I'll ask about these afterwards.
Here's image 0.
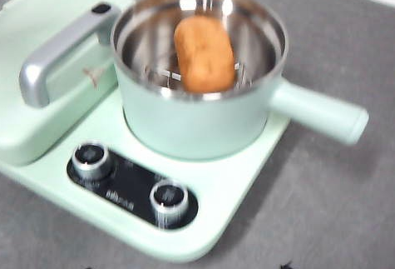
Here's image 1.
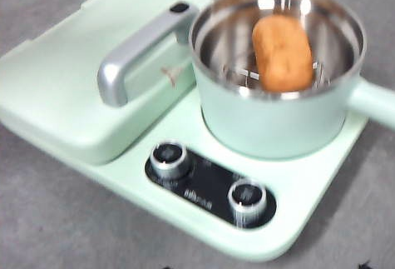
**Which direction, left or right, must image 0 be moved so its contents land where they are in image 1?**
Right.

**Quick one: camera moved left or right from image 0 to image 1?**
Left.

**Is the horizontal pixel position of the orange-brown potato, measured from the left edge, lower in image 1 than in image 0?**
No.

